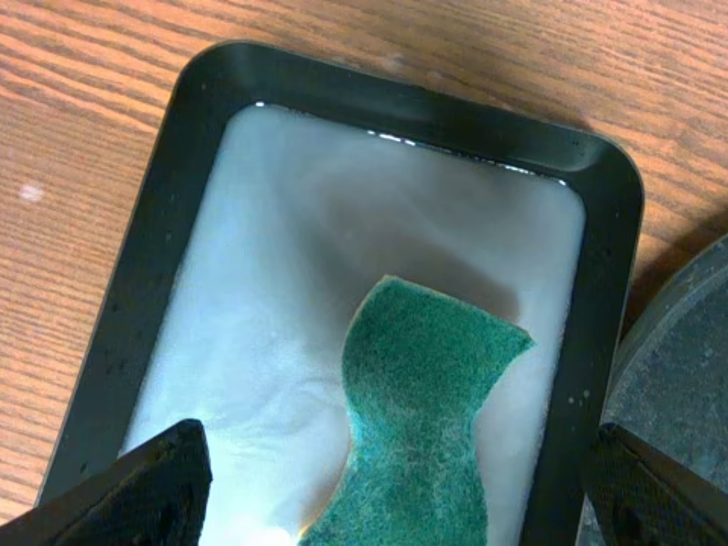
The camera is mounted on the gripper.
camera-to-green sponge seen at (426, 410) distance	7 inches.
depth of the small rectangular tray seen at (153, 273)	8 inches.
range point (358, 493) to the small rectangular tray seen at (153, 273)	5 inches.
